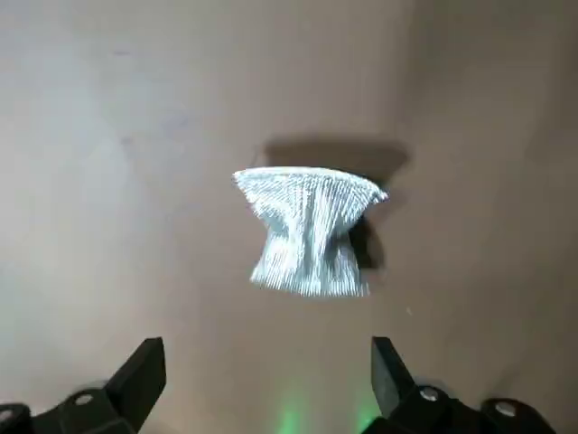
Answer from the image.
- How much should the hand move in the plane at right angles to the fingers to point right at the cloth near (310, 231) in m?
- right 0.022 metres, up 0.035 metres
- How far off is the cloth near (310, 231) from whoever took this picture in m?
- 0.250 metres
